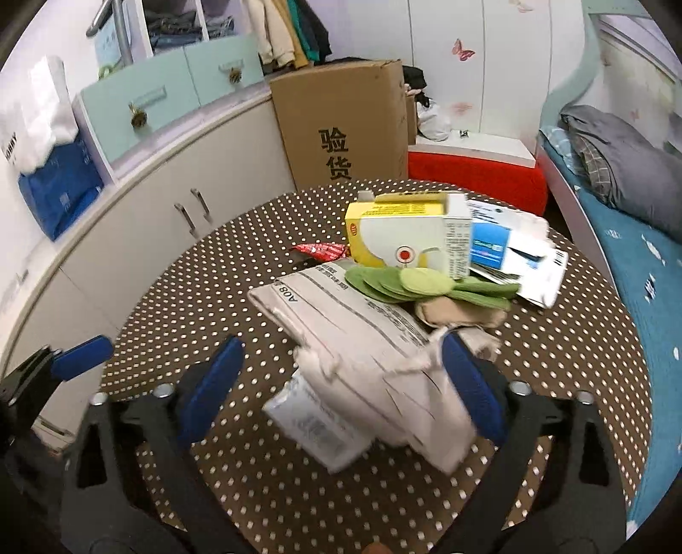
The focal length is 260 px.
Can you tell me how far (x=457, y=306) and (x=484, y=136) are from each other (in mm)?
1506

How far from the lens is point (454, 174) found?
1.176m

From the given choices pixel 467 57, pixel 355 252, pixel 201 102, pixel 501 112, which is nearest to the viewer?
pixel 355 252

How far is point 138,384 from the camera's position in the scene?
0.579 ft

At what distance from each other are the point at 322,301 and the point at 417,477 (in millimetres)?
128

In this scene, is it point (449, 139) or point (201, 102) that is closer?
point (201, 102)

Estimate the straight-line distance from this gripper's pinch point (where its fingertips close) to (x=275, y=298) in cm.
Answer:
4.8

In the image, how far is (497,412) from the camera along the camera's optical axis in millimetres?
58

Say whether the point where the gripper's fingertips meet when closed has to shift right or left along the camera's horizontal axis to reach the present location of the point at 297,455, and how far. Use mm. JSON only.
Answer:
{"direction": "left", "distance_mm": 31}

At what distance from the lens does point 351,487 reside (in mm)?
117

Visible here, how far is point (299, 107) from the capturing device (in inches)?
32.75

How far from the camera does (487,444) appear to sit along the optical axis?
120 millimetres

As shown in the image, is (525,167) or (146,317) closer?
(146,317)

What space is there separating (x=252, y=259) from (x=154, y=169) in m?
0.498

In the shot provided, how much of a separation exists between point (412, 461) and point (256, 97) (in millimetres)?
1103

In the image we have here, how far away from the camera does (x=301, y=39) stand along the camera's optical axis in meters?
0.815

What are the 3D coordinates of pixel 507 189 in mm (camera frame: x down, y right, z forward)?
(-370, 842, 1113)

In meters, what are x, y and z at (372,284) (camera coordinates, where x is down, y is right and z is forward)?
(0.013, 0.018, 0.161)

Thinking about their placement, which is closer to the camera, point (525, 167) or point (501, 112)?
point (525, 167)

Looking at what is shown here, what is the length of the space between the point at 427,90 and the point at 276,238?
56.15 inches

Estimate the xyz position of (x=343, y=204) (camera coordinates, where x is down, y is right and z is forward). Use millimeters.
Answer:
(-71, 1, 319)

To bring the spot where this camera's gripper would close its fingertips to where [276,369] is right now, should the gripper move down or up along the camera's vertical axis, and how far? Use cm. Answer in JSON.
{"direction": "down", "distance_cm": 4.5}

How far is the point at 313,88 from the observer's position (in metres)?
0.759

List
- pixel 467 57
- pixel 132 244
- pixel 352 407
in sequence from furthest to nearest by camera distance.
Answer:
pixel 467 57 > pixel 132 244 > pixel 352 407

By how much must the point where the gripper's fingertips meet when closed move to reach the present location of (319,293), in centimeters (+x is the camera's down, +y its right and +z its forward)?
(-1.8, -1.5, 2.8)

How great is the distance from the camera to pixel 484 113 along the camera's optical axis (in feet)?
3.843

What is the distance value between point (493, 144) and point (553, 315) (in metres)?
1.344
